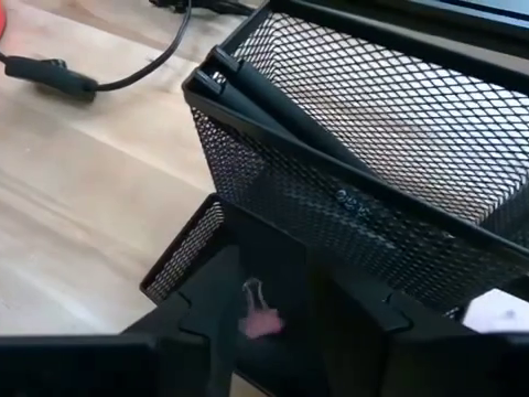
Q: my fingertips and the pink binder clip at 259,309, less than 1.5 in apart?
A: no
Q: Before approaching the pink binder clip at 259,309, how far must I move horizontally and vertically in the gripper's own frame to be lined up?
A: left by 0.1 in; down by 2.0 in
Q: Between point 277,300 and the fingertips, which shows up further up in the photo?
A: the fingertips
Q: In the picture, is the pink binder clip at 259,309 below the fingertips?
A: yes
